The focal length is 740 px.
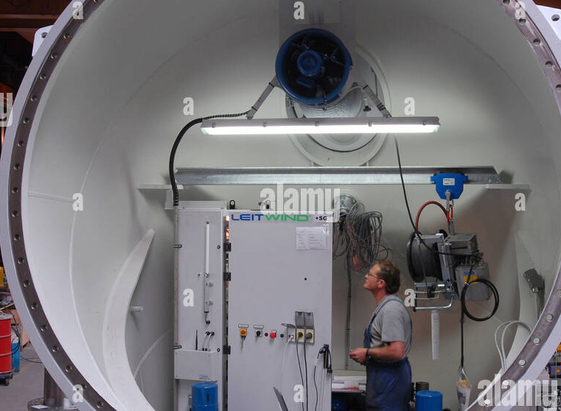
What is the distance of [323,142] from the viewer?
4.45 m

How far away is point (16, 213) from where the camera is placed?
7.78ft

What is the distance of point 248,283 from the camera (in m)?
5.24

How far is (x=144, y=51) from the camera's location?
3347 millimetres

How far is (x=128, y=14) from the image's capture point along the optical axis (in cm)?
288

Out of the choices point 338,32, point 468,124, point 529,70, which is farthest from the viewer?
point 468,124

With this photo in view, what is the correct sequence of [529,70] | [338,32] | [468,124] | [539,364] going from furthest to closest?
[468,124], [338,32], [529,70], [539,364]

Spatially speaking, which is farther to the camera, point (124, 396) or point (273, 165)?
point (273, 165)

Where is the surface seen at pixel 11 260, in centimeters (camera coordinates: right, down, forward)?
(-83, 17, 231)

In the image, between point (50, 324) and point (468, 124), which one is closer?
point (50, 324)

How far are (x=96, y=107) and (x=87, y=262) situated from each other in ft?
2.14

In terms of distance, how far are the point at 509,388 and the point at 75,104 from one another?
188cm

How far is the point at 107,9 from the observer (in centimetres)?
263

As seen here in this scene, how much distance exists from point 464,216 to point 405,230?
49 cm

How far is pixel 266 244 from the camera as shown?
17.0 feet

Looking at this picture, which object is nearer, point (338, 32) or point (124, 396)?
point (124, 396)

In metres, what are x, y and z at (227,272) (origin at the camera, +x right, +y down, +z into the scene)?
(-0.38, 0.49, 5.28)

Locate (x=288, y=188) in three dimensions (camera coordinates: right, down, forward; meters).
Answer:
(0.06, -0.11, 4.98)

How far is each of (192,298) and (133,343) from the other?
3.90ft

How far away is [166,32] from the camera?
3.39m

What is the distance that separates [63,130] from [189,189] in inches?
87.6

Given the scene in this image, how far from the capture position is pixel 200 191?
5.09 metres

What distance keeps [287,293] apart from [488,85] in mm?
2146
